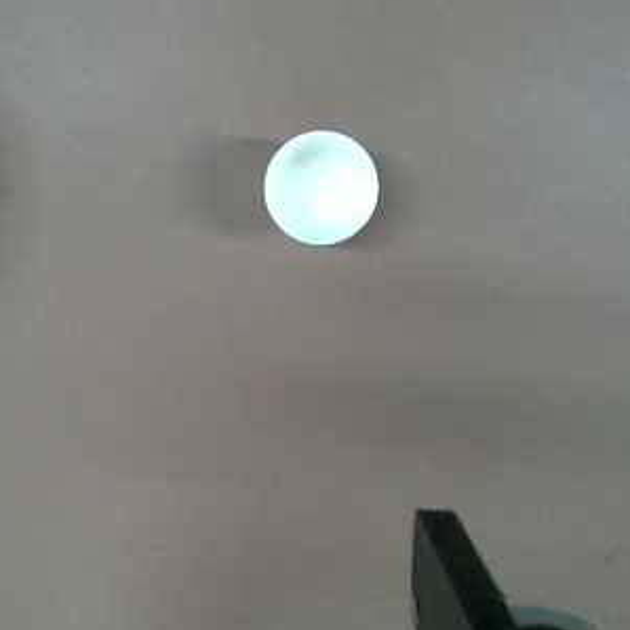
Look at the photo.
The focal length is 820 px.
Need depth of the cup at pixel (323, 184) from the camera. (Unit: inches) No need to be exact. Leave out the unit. 22
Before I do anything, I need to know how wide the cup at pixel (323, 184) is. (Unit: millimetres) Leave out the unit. 77
